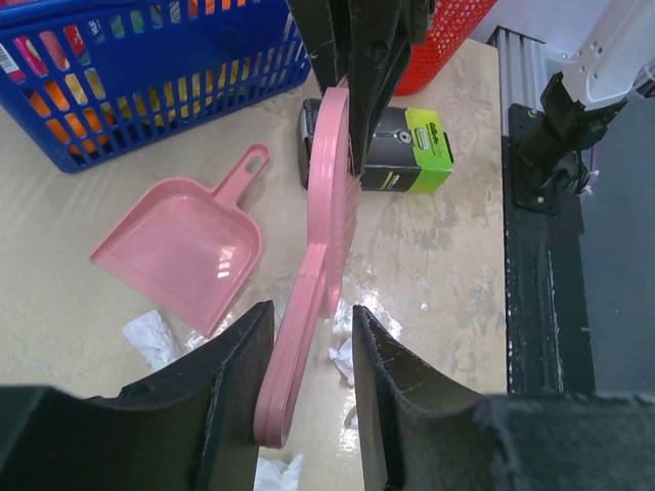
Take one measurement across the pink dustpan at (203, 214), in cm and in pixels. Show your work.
Real span ≈ 18.4 cm
Endpoints: (148, 298), (244, 153)
Span in the image = √((244 - 148)² + (298 - 153)²) = 174 px
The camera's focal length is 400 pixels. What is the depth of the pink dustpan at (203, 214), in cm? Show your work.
Distance = focal length · real span / span in the image = 400 · 18.4 / 174 = 42.3 cm
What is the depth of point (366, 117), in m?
0.211
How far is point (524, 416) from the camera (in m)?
0.033
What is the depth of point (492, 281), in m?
0.506
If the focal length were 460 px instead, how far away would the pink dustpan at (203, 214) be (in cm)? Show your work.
Distance = focal length · real span / span in the image = 460 · 18.4 / 174 = 48.6 cm
